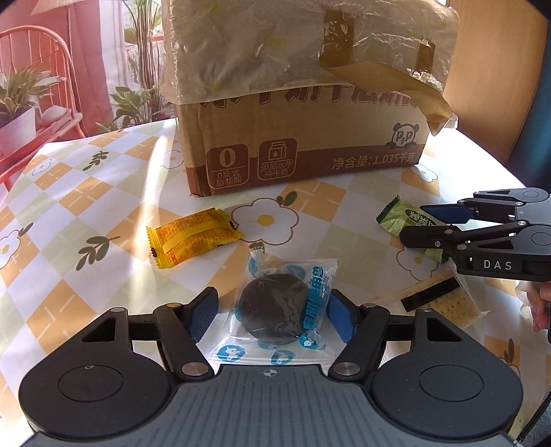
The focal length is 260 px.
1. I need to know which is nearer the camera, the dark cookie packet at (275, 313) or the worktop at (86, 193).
dark cookie packet
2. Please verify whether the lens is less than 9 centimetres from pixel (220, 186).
No
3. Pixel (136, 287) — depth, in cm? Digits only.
16.4
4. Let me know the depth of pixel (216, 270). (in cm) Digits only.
17.9
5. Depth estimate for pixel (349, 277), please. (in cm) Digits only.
18.2
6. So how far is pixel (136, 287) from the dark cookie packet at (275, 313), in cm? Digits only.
10.5
